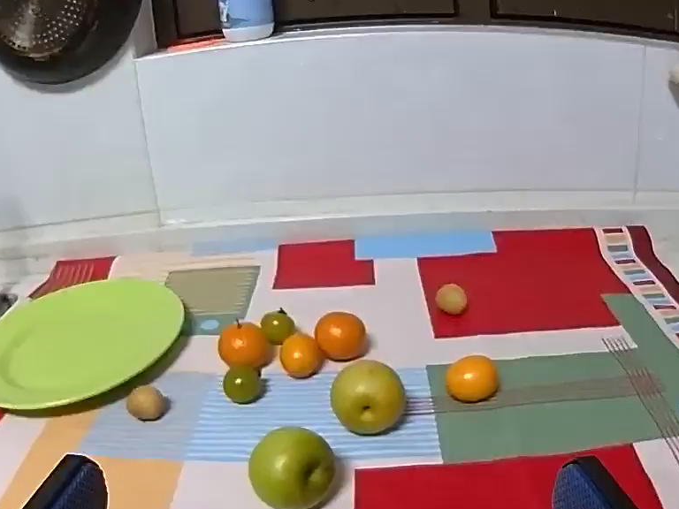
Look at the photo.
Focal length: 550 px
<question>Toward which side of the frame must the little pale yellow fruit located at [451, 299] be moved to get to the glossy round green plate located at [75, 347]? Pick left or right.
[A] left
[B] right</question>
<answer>A</answer>
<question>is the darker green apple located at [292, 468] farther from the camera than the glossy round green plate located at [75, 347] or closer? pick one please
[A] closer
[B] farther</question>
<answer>A</answer>
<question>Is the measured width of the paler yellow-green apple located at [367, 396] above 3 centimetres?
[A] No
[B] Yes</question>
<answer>B</answer>
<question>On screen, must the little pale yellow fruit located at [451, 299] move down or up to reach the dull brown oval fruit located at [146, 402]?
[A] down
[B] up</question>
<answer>A</answer>
